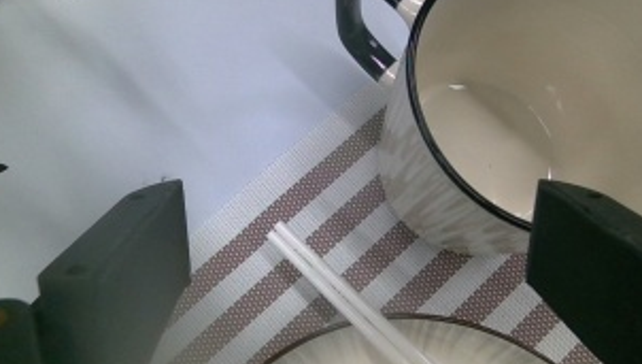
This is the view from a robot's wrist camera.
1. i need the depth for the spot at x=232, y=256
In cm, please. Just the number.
21.4
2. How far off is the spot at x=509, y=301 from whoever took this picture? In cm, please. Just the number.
20.7
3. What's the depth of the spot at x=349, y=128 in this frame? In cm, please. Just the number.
22.5
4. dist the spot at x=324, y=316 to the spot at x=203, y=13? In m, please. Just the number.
0.165
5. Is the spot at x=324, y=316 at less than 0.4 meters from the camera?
yes
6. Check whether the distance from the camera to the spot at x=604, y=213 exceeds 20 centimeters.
no
